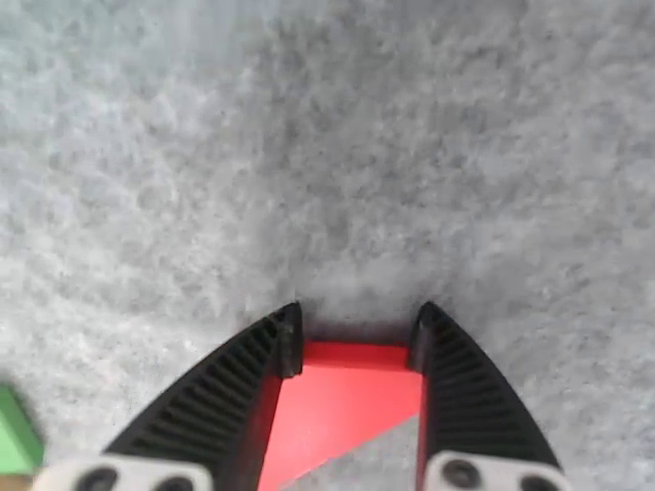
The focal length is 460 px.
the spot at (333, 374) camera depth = 0.120 metres
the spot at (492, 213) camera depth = 0.095 metres
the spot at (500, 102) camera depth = 0.083 metres
